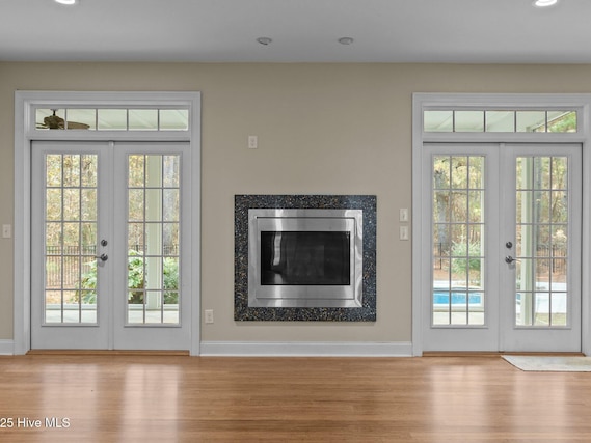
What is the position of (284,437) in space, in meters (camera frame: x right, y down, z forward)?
(-0.06, 1.19, 2.66)

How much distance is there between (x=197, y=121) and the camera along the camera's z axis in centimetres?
432

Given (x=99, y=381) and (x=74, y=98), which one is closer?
(x=99, y=381)

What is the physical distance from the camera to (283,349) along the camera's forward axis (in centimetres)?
430

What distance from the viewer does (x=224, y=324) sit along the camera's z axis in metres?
4.33

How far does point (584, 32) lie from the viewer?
355 centimetres

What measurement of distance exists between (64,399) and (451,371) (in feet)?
9.35

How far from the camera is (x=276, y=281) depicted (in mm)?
4357

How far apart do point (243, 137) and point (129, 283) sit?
1.70 meters

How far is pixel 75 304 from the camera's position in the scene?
4.44 meters

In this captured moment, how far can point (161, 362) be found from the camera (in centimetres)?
412

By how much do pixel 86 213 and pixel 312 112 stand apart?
2.26m

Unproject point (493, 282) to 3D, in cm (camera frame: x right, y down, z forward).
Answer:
(181, 56, 434)

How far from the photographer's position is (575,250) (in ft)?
14.2

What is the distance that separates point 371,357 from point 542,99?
2780mm

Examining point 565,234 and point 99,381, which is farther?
point 565,234

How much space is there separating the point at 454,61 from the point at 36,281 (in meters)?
4.26

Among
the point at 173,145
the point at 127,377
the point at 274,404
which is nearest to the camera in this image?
the point at 274,404

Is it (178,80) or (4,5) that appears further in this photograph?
(178,80)

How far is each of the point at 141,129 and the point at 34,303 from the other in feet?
6.13

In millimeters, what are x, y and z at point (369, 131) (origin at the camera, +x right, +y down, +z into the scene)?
(667, -816, 4324)

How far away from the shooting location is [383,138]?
14.2ft

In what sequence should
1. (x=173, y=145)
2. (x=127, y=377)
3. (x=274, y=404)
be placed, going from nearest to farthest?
(x=274, y=404), (x=127, y=377), (x=173, y=145)
